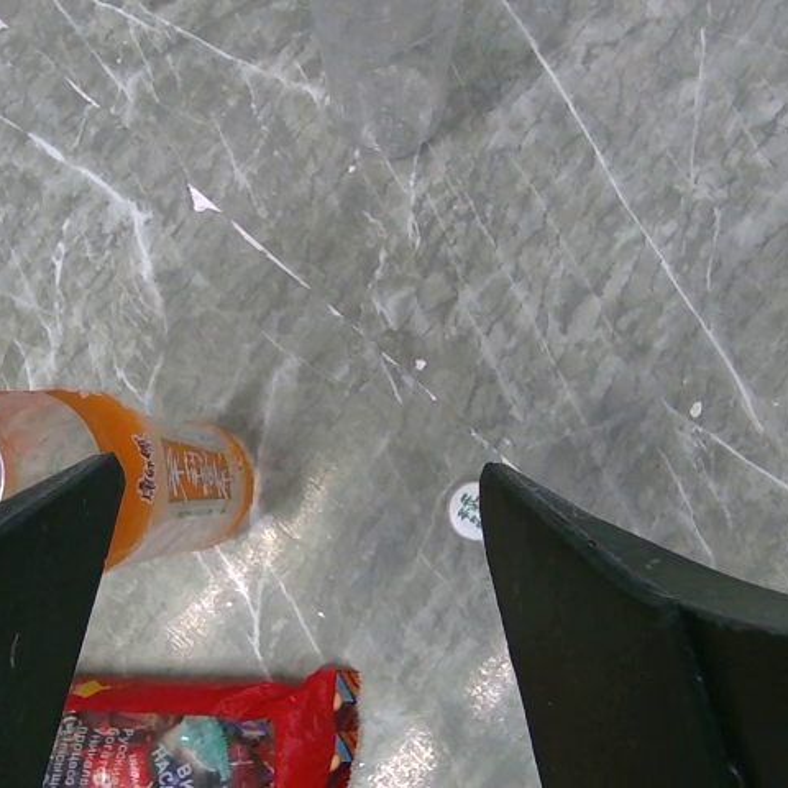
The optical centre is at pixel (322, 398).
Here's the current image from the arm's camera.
Along the camera axes (x right, y up, z backward), how far is the red snack packet from the camera in each direction? Give signed values in mm.
[-54, -161, -309]
